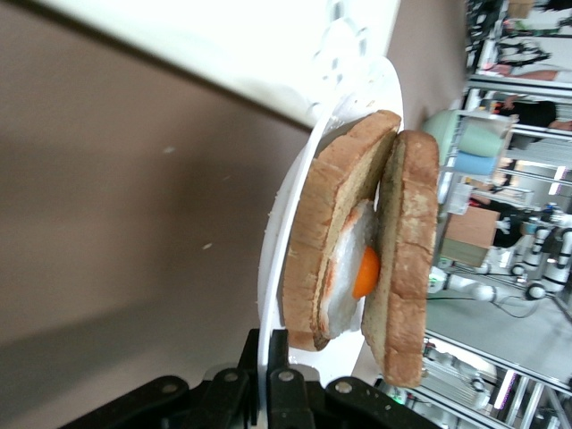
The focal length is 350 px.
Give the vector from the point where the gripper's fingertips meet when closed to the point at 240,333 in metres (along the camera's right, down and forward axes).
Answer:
(-0.028, 0.031, 0.115)

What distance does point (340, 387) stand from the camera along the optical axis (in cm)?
10.8

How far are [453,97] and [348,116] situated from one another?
1041 millimetres

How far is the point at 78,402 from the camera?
0.165 meters

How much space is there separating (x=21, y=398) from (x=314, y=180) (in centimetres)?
15.0

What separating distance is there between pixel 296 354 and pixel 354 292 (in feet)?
0.154

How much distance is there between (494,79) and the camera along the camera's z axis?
3.980ft

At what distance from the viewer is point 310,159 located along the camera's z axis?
0.136m

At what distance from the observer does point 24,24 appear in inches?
4.27

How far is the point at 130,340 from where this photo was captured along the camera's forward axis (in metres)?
0.182

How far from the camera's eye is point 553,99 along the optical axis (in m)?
1.153

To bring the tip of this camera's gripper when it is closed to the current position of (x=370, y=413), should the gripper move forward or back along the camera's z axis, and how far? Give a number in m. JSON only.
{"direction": "back", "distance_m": 0.069}

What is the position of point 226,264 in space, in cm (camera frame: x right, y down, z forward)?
(-4.3, 3.2, 23.7)

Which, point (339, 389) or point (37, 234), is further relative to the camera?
point (37, 234)

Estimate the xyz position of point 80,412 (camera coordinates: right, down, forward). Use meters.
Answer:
(-0.102, 0.095, 0.168)

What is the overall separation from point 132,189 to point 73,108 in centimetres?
4.3

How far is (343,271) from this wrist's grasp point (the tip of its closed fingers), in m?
0.053

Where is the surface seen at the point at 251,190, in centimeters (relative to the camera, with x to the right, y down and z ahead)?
(-2.6, -1.9, 24.1)

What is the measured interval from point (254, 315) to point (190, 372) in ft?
0.235

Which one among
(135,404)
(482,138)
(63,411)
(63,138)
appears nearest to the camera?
(135,404)

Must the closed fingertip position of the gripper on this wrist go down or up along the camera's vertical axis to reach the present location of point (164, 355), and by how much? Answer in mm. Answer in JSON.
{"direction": "down", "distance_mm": 20}

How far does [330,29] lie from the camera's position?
275mm

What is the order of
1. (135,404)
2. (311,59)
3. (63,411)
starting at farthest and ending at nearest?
1. (311,59)
2. (63,411)
3. (135,404)

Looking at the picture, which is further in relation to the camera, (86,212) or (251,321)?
(251,321)

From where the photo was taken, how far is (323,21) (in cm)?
26.3

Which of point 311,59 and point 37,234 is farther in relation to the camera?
point 311,59

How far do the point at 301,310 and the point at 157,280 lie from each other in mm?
81
